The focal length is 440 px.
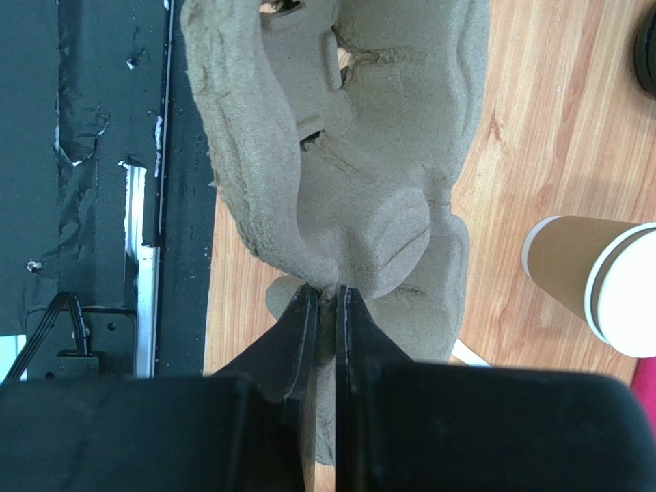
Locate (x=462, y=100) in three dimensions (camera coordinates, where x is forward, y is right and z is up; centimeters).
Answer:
(14.7, 4.5, 4.9)

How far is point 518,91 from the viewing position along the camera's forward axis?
33.6 centimetres

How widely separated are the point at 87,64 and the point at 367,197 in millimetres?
231

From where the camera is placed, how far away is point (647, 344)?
286 millimetres

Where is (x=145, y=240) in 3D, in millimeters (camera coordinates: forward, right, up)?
(308, -128, 4)

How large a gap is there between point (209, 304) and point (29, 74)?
0.187 meters

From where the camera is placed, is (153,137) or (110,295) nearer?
(153,137)

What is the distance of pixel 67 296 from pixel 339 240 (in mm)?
250

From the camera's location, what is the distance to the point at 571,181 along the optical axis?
36.5 centimetres

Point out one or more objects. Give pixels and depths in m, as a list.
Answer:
- grey-brown pulp cup tray [355, 132]: 0.158 m

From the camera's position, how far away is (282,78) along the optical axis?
5.47 inches

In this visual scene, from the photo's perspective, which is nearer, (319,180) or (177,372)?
(319,180)

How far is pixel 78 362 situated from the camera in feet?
1.033

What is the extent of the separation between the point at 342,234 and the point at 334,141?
0.122 ft

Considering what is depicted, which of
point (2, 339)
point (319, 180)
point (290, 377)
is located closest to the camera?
point (290, 377)

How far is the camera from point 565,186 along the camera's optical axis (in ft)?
1.199

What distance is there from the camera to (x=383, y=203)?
137 mm

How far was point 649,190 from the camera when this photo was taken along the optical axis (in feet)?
1.256
